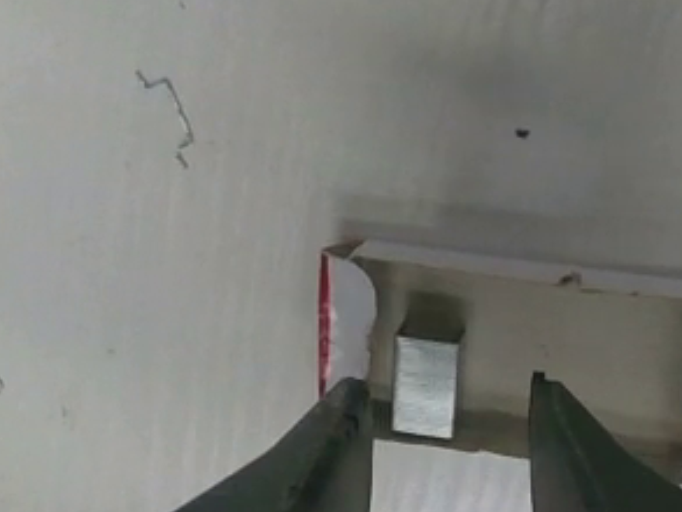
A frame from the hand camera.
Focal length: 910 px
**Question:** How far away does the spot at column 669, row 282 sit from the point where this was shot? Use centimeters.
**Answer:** 15.4 cm.

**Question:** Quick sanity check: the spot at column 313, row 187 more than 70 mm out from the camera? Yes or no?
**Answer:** Yes.

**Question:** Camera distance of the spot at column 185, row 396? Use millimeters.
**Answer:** 198 mm.

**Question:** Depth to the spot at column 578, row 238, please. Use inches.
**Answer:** 6.3 in.

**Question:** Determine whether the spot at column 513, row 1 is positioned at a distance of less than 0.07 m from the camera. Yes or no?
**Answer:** No.

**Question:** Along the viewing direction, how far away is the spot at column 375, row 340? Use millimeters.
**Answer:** 176 mm.

